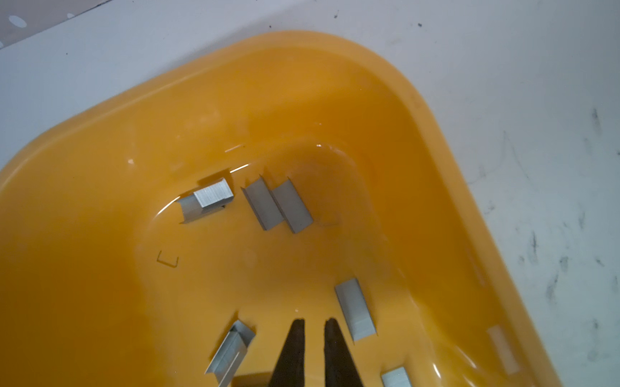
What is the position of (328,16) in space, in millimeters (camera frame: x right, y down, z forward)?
(12, -105, 153)

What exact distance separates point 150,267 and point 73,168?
0.219ft

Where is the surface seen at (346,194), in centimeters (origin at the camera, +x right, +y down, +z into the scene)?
(2.0, 0.1, 13.1)

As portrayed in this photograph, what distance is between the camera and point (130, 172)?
0.11m

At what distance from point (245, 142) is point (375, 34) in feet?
0.33

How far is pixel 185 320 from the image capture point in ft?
0.44

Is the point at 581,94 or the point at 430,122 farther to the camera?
the point at 581,94

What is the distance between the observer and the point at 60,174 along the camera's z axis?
0.302 feet

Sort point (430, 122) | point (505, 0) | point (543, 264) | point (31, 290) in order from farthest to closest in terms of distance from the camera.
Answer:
1. point (505, 0)
2. point (543, 264)
3. point (31, 290)
4. point (430, 122)

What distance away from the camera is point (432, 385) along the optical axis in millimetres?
115

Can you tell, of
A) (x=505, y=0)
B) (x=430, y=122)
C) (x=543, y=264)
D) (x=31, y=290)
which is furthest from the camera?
(x=505, y=0)

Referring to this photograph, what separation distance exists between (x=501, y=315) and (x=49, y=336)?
15.4 centimetres

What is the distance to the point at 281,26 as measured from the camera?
0.510 feet

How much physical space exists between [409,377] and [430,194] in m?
0.09

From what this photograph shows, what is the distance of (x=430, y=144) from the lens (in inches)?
2.73

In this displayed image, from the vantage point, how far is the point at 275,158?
0.449 ft

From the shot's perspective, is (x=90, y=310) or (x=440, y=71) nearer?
(x=90, y=310)

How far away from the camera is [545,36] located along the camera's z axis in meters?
0.14

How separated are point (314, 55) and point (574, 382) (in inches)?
7.11

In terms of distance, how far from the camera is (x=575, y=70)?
0.13 metres

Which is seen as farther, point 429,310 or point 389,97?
point 429,310

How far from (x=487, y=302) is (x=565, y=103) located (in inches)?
5.23

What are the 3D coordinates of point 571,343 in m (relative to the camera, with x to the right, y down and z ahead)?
(0.127, 0.068, 0.115)
